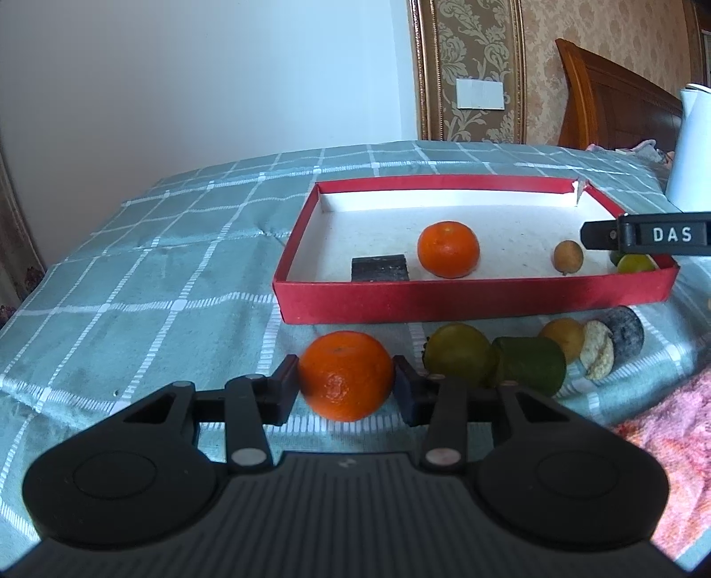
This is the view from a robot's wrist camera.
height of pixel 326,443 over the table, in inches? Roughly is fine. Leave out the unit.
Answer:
0
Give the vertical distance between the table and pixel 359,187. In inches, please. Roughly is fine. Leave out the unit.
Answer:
1
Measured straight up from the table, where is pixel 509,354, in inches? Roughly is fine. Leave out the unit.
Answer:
1
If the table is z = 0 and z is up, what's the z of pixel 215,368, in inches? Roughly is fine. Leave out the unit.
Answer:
0
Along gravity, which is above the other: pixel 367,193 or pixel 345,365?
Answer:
pixel 345,365
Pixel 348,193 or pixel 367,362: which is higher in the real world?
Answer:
pixel 367,362
